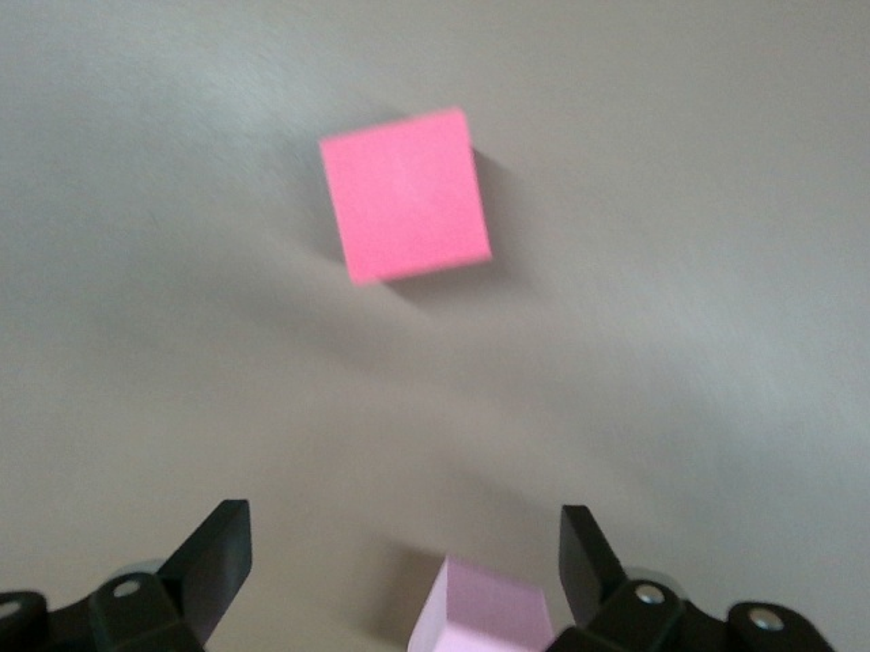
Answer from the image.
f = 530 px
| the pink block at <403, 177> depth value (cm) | 21.1 |
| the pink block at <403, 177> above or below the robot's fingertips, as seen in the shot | above |
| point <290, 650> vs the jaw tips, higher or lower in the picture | lower |
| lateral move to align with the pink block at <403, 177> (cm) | 0.4 left |
